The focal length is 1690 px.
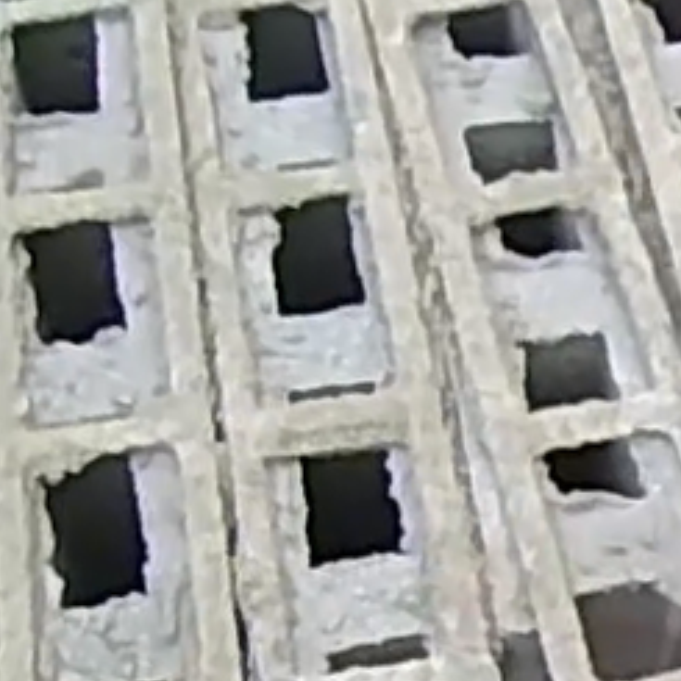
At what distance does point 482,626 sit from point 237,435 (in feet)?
0.414

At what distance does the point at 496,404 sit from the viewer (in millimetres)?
673

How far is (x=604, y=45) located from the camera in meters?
0.776

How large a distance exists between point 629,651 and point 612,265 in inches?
6.40

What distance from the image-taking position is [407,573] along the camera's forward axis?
650 mm

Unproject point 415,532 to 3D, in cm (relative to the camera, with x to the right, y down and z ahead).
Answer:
(3.0, 7.5, 66.0)

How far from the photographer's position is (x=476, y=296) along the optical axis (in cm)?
70.3

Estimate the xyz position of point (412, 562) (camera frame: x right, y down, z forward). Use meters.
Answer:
(0.028, 0.086, 0.652)

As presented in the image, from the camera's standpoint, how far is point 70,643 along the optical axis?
25.23 inches

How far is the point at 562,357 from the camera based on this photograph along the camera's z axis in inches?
27.90

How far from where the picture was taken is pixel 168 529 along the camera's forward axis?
666mm

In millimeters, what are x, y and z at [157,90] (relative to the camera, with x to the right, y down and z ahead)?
(-81, -111, 768)

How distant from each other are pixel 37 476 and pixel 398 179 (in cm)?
20.2

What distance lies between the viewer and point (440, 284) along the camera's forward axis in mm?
709

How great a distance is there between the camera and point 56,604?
650 millimetres

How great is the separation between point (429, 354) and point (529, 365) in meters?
0.044
